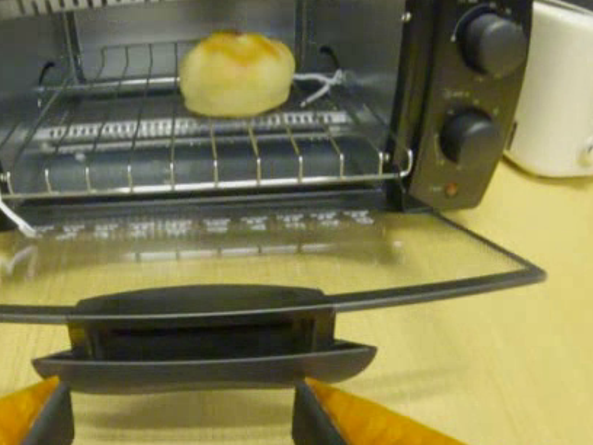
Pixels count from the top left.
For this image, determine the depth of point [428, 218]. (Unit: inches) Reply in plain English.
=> Looking through the camera, point [428, 218] is about 12.9 inches away.
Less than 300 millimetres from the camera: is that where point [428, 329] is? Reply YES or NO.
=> YES
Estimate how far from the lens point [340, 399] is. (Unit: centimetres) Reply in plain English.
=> The z-distance from the camera to point [340, 399] is 13.3 centimetres.
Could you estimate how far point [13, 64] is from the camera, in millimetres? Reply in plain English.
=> Along the camera's viewing axis, point [13, 64] is 250 millimetres out.
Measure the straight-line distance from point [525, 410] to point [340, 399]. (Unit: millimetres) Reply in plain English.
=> The actual distance between point [525, 410] and point [340, 399] is close to 141 millimetres.
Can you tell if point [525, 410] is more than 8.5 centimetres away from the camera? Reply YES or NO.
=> YES
